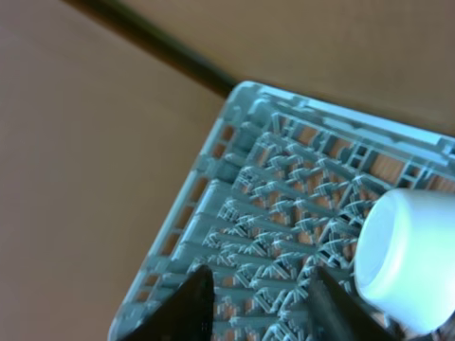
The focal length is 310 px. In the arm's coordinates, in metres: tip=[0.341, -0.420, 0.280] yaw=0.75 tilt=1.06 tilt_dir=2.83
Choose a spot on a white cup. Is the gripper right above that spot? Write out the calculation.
White cup: at (415, 252)
Spot straight below the gripper: (429, 300)
Gap right in the picture ≈ 0.000 m
Gap up in the picture ≈ 0.033 m
Picture right, in the arm's axes = (cos(yaw), sin(yaw)) = (cos(0.75), sin(0.75)) = (0.732, 0.682)
Picture up, in the arm's axes = (-sin(yaw), cos(yaw)) = (-0.682, 0.732)
Move = gap right × picture right + gap up × picture up = 0.000 × (0.732, 0.682) + 0.033 × (-0.682, 0.732) = (-0.023, 0.024) m
Goal = tip + move = (0.341, -0.420) + (-0.023, 0.024) = (0.318, -0.396) m
Distance to move = √((-0.023)² + 0.024²) = 0.033 m
Lined up (within 0.02 m)? 0.033 ≥ 0.02, so no
